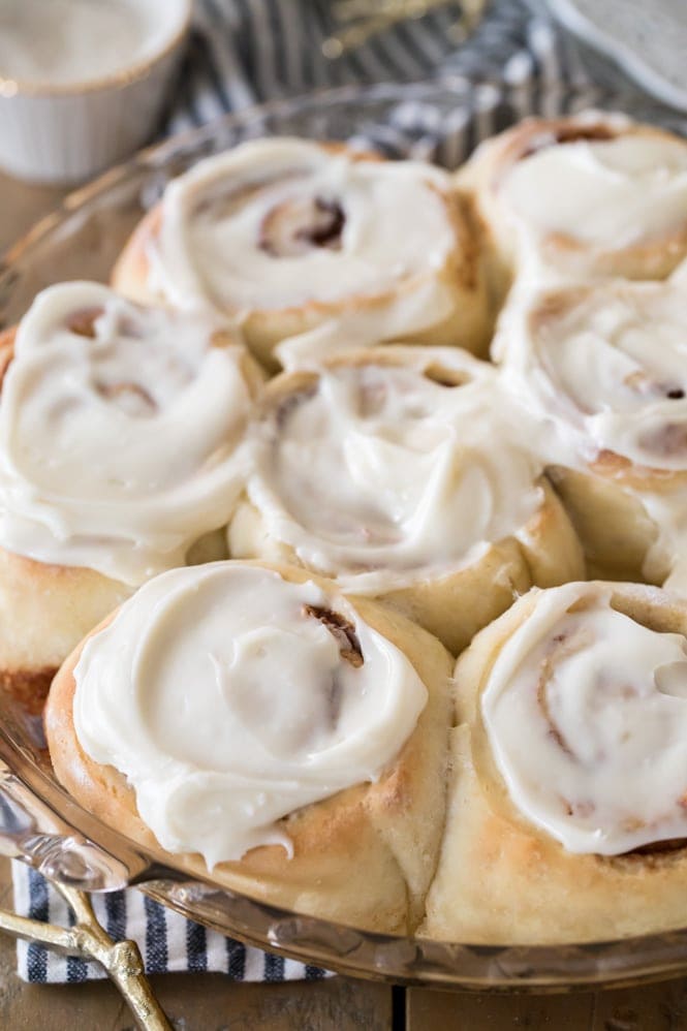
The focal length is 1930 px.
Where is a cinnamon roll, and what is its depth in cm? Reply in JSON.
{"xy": [266, 739], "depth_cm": 42.6}
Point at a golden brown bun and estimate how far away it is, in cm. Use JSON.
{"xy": [328, 836], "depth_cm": 42.1}
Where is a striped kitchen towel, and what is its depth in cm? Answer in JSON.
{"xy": [149, 936], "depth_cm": 46.5}
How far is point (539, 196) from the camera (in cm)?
55.1
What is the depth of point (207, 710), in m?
0.428
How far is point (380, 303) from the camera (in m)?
0.527
